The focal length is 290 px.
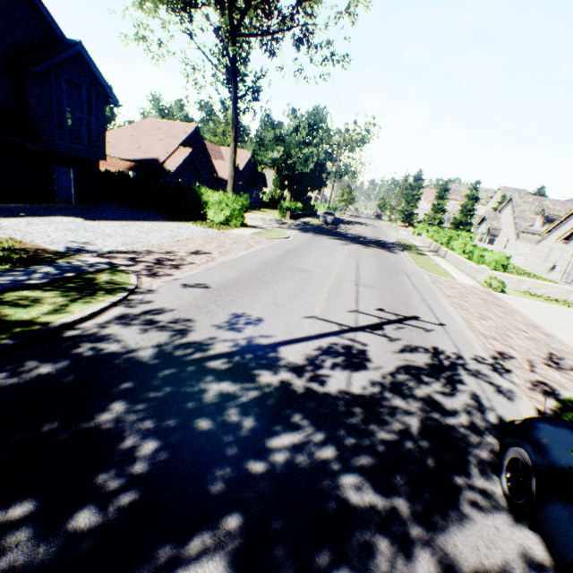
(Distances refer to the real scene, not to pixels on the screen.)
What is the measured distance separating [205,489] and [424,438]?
327 centimetres

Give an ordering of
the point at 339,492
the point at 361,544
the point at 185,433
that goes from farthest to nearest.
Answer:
the point at 185,433 > the point at 339,492 > the point at 361,544

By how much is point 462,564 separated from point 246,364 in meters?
3.79

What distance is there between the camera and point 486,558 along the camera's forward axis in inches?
116

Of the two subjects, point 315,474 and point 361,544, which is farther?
point 315,474

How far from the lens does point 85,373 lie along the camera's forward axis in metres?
4.47

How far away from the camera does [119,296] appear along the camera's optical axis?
22.8 feet

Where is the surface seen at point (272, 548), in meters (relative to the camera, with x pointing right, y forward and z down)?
(-0.13, 2.71, 2.48)

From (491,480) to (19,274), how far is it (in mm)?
10460

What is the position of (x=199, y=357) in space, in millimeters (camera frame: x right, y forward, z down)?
(-1632, 5355, 1330)

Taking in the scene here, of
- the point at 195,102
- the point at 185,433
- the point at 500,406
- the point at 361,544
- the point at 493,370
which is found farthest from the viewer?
the point at 195,102

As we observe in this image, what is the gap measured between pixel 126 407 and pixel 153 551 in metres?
1.89

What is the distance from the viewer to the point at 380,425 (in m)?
4.48

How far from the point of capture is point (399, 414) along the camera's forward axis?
15.8 feet

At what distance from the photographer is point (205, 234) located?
1700 cm

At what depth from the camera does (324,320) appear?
7.98 m

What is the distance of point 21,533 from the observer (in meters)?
2.50

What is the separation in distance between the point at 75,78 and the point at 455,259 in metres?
27.2

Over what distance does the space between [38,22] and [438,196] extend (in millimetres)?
63855

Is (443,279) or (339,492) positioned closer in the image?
(339,492)

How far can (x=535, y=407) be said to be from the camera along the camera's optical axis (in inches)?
223

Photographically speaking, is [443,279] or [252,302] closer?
[252,302]

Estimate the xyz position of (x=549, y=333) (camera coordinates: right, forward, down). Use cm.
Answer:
(944, 1030, 169)
